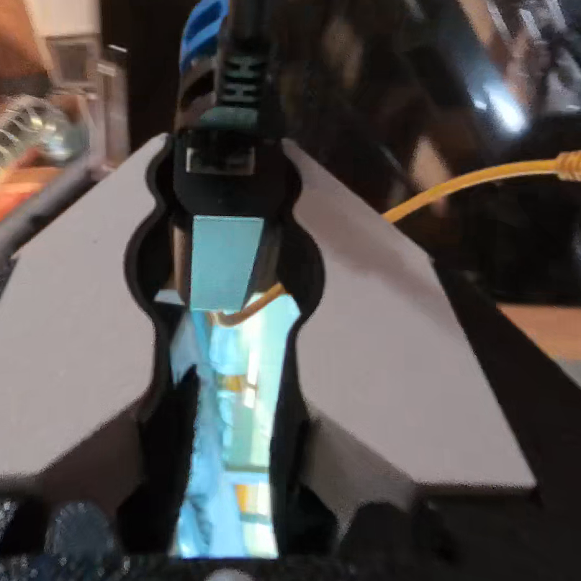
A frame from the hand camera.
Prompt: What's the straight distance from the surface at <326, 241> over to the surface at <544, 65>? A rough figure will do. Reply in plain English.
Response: Straight-line distance, the surface at <326, 241> to the surface at <544, 65>: 12 in.

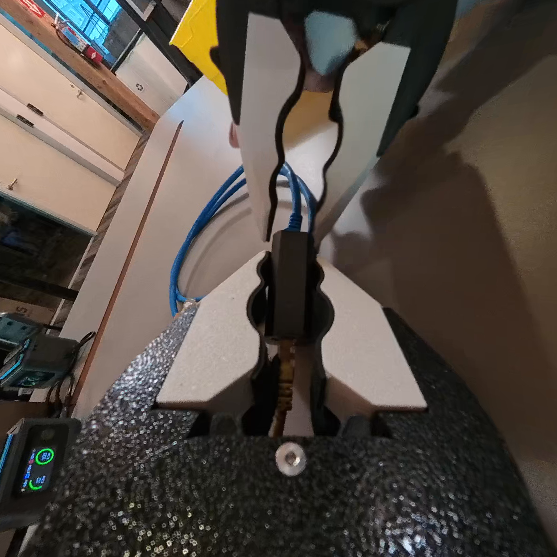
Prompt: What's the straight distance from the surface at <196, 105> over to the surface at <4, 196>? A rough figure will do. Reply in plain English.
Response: Straight-line distance, the surface at <196, 105> to the surface at <4, 196>: 153 in.

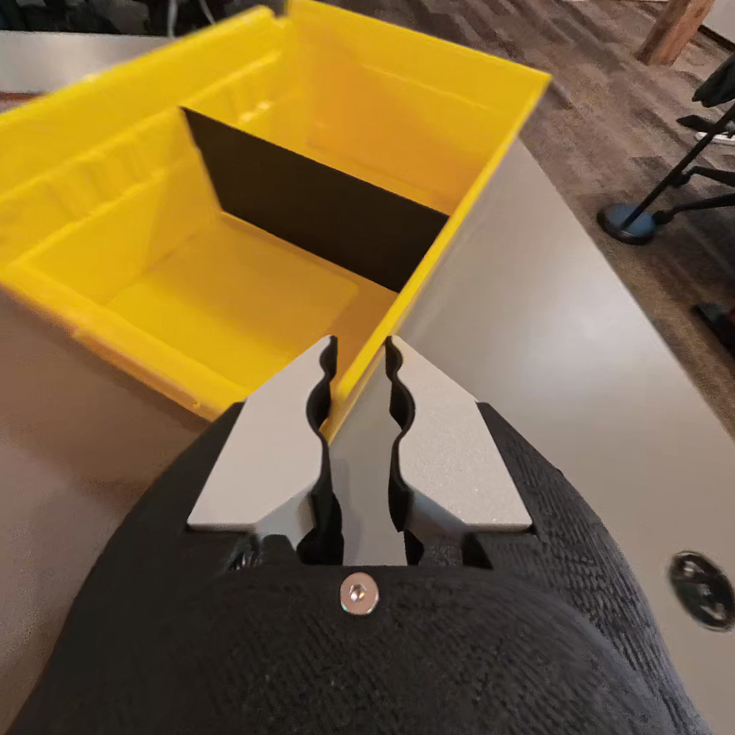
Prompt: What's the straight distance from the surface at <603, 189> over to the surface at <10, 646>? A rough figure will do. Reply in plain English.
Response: Straight-line distance, the surface at <603, 189> to the surface at <10, 646>: 85 in.

